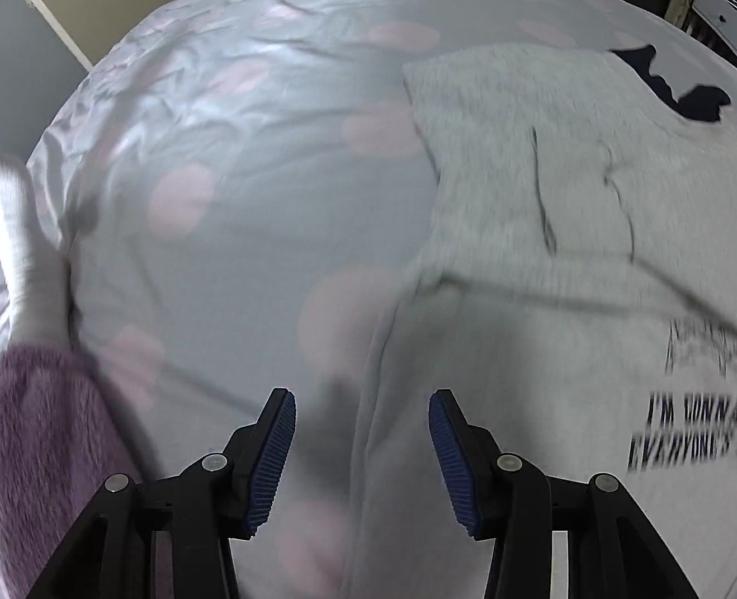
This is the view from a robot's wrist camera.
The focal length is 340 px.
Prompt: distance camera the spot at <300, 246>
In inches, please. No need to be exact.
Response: 8 inches

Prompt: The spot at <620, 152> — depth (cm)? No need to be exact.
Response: 20 centimetres

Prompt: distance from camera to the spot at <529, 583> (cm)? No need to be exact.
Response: 4 centimetres

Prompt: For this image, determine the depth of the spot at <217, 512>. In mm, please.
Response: 60 millimetres

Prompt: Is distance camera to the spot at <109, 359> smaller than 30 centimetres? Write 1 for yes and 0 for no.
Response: 1

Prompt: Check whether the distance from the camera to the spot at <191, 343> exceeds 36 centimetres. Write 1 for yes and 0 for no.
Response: 0

